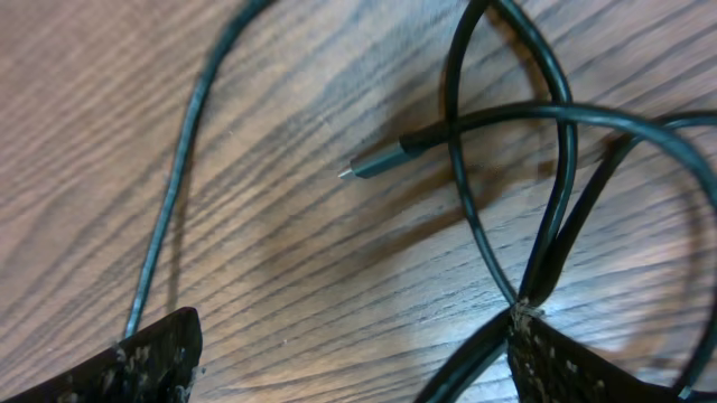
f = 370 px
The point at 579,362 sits 2.7 inches from the camera.
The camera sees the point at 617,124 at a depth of 4.3 inches.
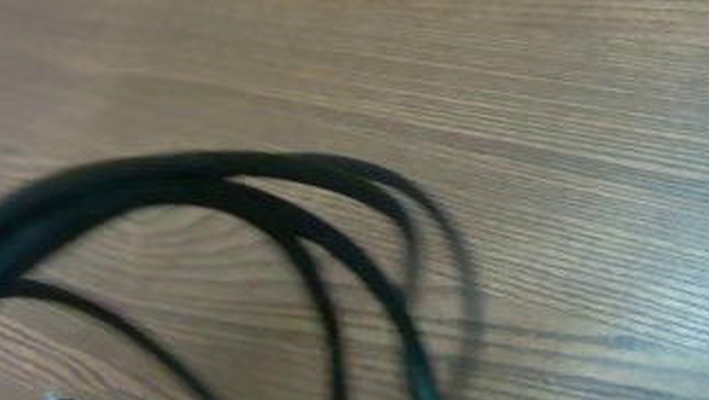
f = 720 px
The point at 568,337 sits 15.3 inches from the camera.
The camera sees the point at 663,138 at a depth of 15.6 inches.
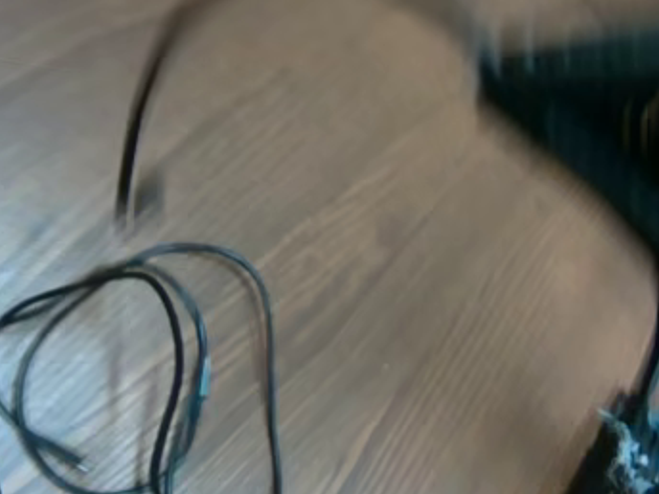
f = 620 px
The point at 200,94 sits 20.7 inches from the camera.
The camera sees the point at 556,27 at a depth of 32.3 inches.
